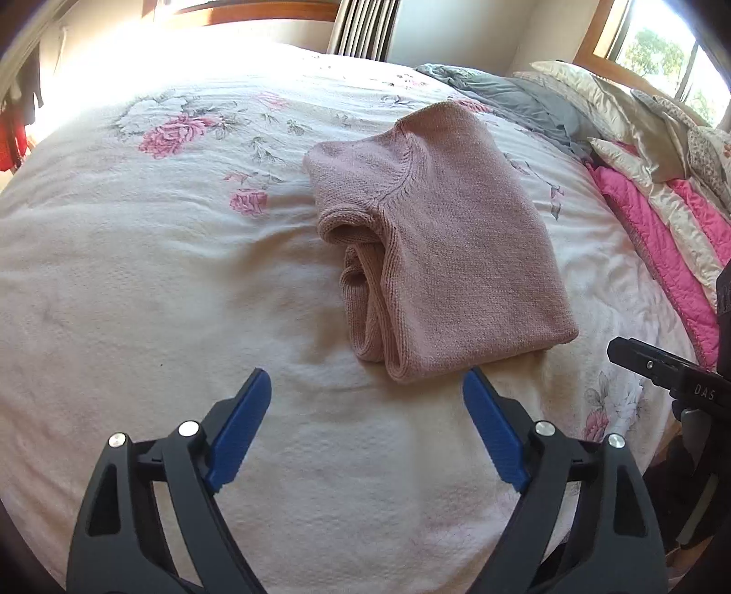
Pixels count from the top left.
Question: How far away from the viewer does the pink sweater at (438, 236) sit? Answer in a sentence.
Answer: From where the picture was taken, the pink sweater at (438, 236) is about 221 millimetres away.

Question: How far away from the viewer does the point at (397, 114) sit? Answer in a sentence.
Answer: From where the picture was taken, the point at (397, 114) is about 445 millimetres away.

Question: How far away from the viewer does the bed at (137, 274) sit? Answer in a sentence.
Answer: From where the picture was taken, the bed at (137, 274) is about 149 millimetres away.

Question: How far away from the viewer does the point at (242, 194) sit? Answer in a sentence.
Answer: From where the picture was taken, the point at (242, 194) is about 226 millimetres away.

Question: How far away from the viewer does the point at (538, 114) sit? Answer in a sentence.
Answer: From where the picture was taken, the point at (538, 114) is about 697 millimetres away.

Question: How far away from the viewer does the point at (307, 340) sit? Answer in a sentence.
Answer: From where the picture was taken, the point at (307, 340) is about 186 millimetres away.

